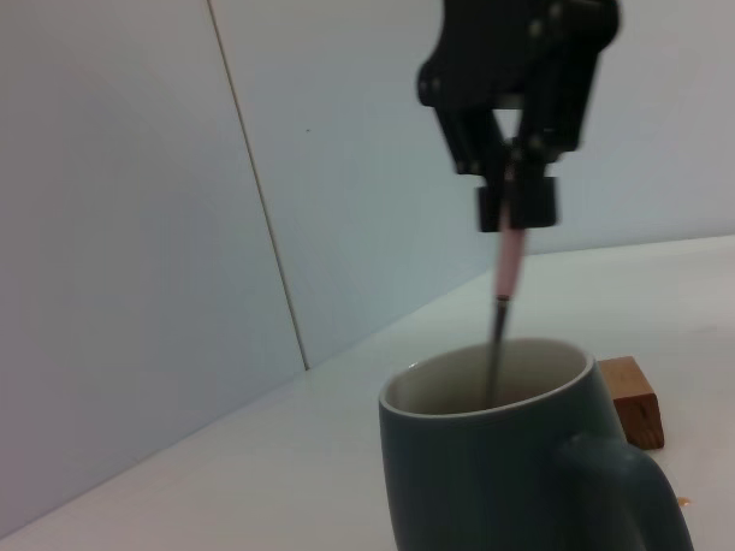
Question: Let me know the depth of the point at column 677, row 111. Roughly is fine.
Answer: 30 inches

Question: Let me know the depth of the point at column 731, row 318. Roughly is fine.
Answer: 21 inches

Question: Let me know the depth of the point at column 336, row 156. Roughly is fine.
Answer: 27 inches

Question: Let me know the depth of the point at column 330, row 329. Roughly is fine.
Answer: 27 inches

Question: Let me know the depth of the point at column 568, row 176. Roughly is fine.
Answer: 34 inches

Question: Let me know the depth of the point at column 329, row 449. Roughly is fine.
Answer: 18 inches

